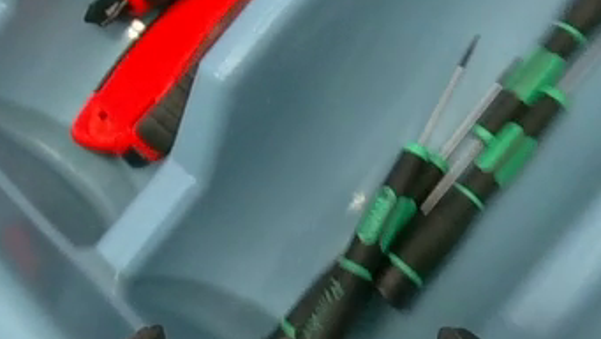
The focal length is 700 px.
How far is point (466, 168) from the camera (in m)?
0.25
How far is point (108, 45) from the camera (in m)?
0.30
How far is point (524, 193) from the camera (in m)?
0.25
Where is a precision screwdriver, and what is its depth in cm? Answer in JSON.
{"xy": [522, 112], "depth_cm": 25.0}
